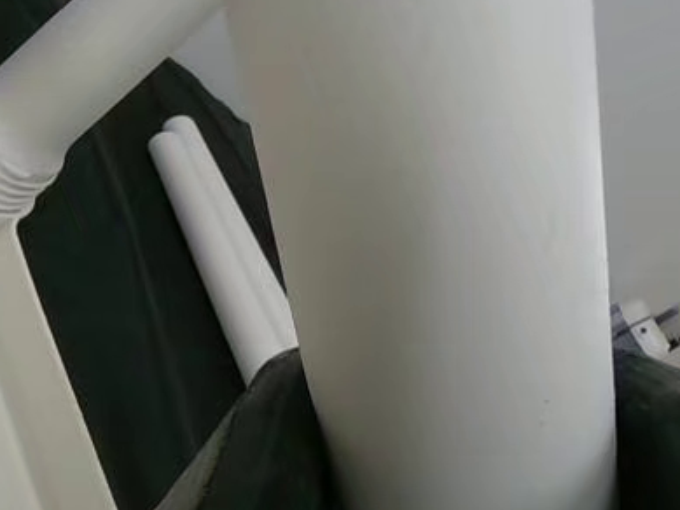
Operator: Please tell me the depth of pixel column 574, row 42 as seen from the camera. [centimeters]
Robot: That's 6.4 centimeters.
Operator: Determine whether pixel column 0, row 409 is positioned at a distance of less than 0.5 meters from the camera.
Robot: yes
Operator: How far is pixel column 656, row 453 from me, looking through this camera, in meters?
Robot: The camera is 0.064 meters from pixel column 656, row 453.
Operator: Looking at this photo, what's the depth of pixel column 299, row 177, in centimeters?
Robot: It's about 6.7 centimeters away.
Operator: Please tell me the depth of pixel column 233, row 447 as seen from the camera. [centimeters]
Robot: It's about 7.0 centimeters away.
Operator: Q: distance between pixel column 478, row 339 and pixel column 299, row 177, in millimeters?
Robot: Around 22 millimeters, point to point.
